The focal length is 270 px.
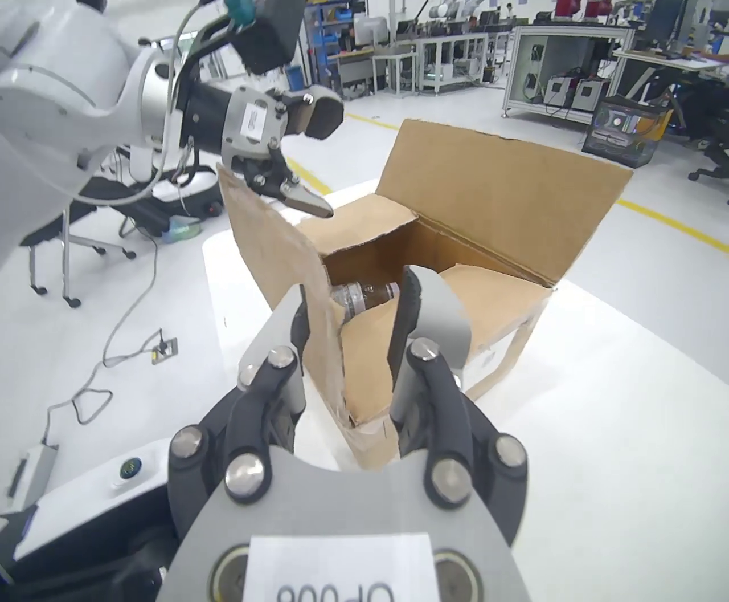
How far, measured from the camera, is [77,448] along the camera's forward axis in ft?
3.192

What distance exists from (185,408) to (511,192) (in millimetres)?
1258

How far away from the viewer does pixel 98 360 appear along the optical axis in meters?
1.278

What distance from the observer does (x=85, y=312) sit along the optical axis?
155.0cm

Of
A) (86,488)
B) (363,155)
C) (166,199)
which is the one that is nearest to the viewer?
(86,488)

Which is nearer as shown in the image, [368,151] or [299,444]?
[299,444]

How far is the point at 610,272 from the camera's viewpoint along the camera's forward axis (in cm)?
123.3

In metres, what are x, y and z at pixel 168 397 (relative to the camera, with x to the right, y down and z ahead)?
(-0.751, 0.437, 1.094)

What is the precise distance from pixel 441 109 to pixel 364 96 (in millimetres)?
1813

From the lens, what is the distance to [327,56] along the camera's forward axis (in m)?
4.489

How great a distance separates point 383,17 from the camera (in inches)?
162.31

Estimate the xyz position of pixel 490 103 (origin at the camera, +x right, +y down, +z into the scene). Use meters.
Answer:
(1.843, -2.501, 3.499)

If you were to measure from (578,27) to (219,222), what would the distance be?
365.6cm

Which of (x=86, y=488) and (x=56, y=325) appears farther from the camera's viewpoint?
(x=56, y=325)

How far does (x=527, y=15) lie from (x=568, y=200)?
5923mm

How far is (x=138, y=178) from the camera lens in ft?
6.019

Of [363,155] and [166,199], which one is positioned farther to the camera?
[363,155]

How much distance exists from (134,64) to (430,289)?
281mm

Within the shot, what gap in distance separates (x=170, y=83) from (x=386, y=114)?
4.264 m

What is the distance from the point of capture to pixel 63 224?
1.466m

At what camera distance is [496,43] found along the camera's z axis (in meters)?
3.964

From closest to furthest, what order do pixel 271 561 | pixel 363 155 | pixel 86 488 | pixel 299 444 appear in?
pixel 271 561 → pixel 299 444 → pixel 86 488 → pixel 363 155

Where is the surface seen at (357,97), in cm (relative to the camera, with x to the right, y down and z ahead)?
(7.7, -341.1, 474.1)
